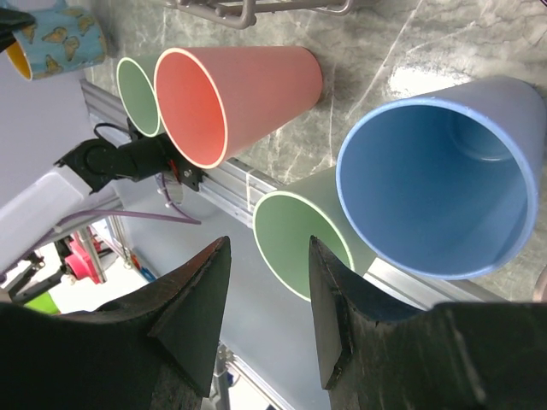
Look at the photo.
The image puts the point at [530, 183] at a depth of 12 cm.
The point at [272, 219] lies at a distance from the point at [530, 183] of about 17 cm.
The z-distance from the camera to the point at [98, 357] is 5 cm.
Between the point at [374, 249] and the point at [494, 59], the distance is 15 cm.
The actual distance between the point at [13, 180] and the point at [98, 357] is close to 82 cm.
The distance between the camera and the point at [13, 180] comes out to 68 cm.
